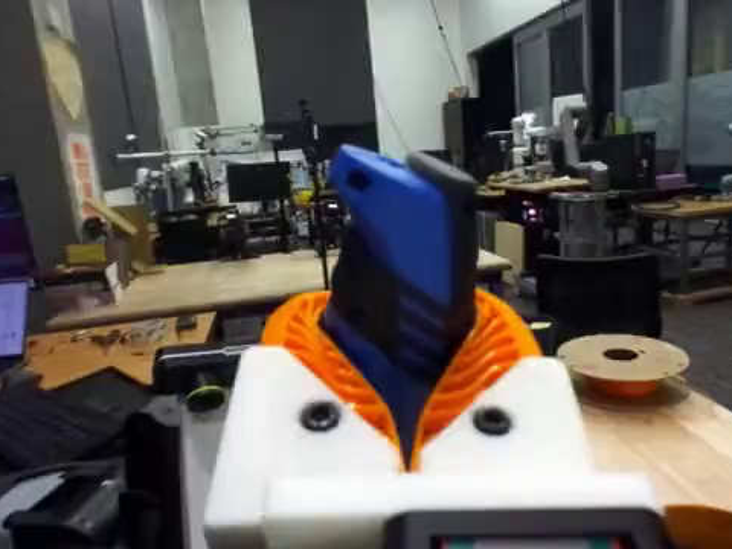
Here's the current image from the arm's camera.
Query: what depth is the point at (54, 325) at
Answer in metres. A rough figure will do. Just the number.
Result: 2.12
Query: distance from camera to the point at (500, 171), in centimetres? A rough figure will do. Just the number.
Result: 565
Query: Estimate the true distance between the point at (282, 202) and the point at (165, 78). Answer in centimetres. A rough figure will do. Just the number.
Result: 249
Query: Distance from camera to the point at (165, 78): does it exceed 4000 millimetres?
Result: Yes.
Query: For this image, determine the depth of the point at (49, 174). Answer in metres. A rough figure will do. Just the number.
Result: 2.96
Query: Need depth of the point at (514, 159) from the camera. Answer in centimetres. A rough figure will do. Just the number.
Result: 530
